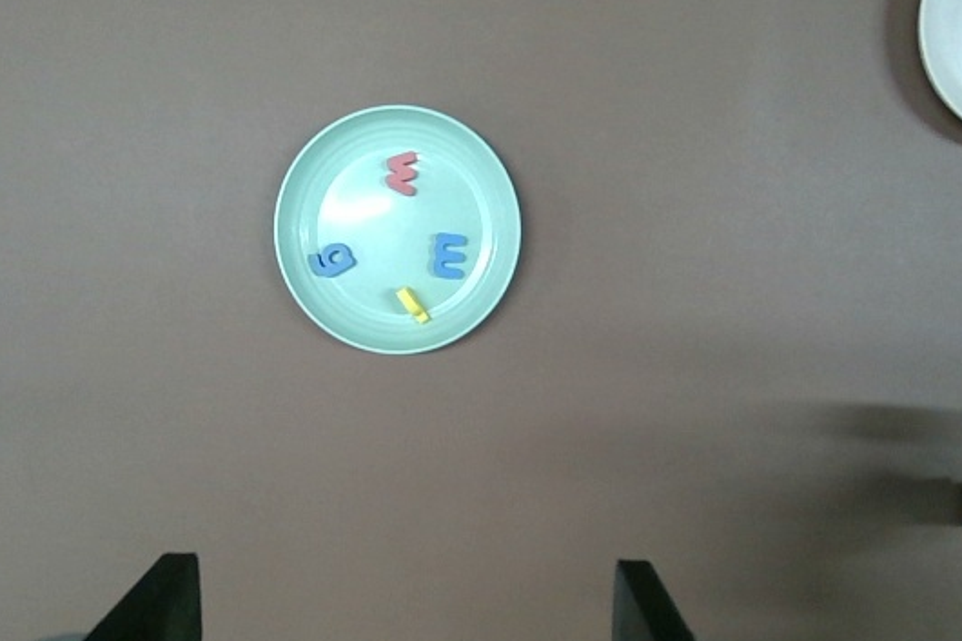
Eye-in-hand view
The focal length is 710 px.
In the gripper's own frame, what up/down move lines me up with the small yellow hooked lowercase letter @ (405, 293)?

0.05 m up.

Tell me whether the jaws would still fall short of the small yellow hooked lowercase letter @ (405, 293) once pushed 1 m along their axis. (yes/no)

No.

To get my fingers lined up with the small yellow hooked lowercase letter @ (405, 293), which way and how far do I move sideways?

0.03 m left.

